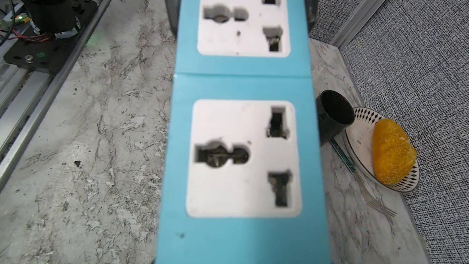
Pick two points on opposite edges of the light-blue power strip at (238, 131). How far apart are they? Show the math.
Physical span ≈ 4.7 cm
Edge pixels: (169, 131), (317, 131)
Span in pixels = 317 - 169 = 148 px
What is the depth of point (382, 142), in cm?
46.6
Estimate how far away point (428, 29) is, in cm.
53.3
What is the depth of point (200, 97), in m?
0.07
